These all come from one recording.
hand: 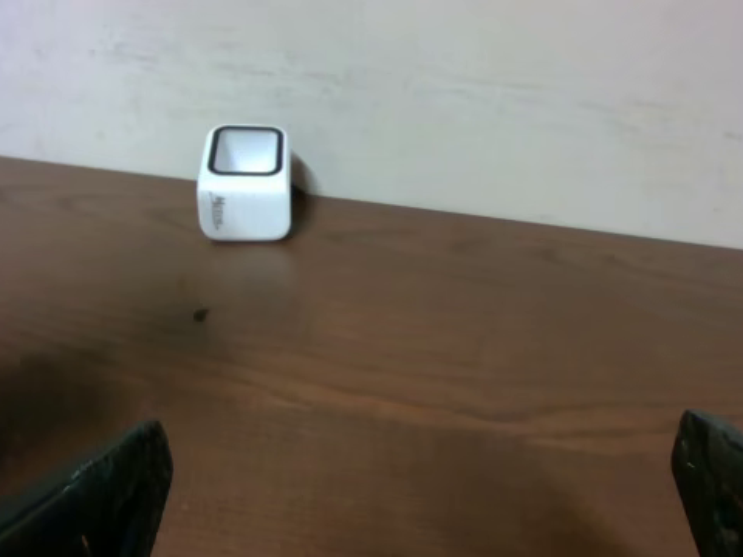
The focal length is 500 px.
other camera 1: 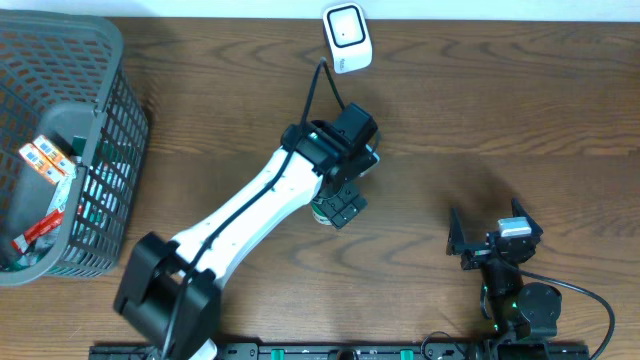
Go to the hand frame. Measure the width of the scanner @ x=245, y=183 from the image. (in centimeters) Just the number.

8.6

